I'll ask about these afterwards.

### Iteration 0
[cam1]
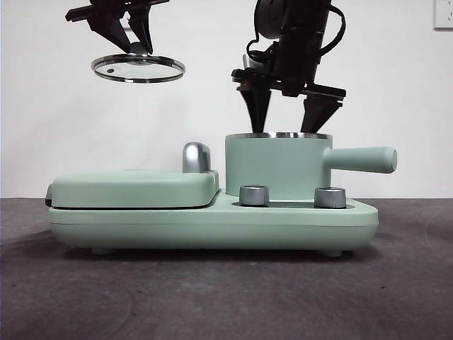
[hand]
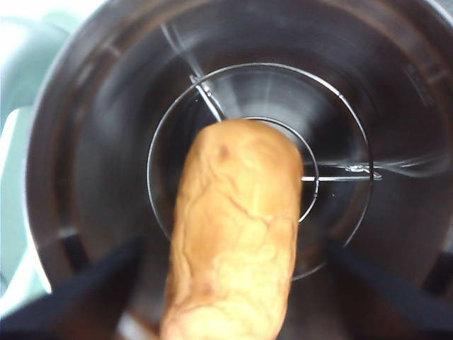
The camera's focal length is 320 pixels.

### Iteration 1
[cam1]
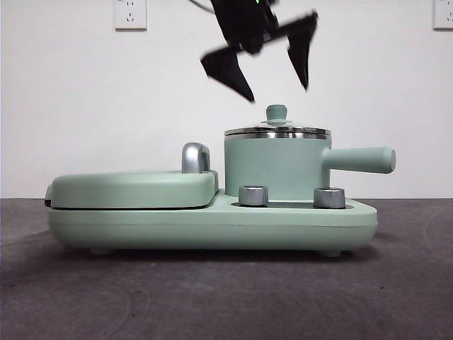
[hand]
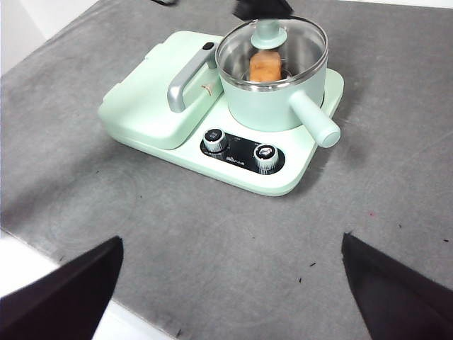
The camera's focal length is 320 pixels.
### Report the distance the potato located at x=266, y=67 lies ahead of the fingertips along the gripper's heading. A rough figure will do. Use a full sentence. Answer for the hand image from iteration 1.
Along where the gripper points, the separation between its tips and the potato located at x=266, y=67 is 35 cm.

